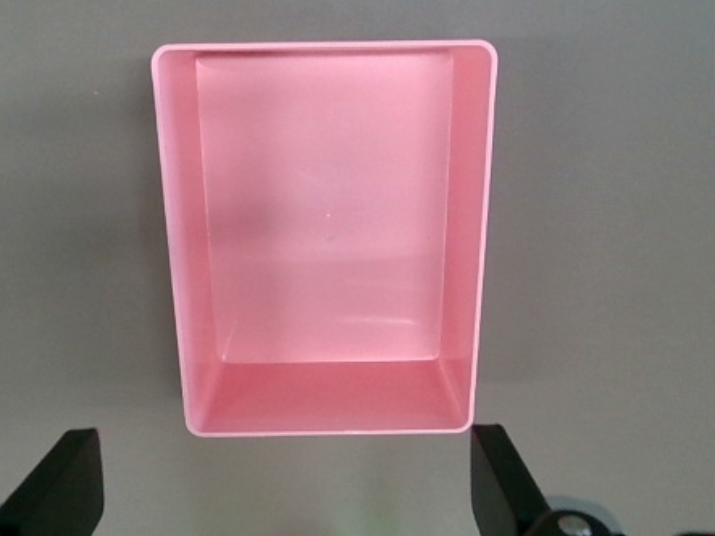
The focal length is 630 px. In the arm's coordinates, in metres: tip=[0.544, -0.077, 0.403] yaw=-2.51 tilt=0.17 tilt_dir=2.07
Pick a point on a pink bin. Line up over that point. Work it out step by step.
Pink bin: at (326, 165)
Going straight down, the gripper lands at: (321, 146)
Error right in the image ≈ 0.006 m
Error up in the image ≈ -0.018 m
Image right, in the arm's axes = (cos(yaw), sin(yaw)) = (cos(-2.51), sin(-2.51)) = (-0.807, -0.590)
Image up, in the arm's axes = (-sin(yaw), cos(yaw)) = (0.590, -0.807)
Move = error right × image right + error up × image up = 0.006 × (-0.807, -0.590) + (-0.018) × (0.590, -0.807) = (-0.015, 0.011) m
Goal = tip + move = (0.544, -0.077) + (-0.015, 0.011) = (0.529, -0.066) m
Length of the move = √((-0.015)² + 0.011²) = 0.019 m
Lined up before the move (within 0.02 m)? 0.019 < 0.02, so yes
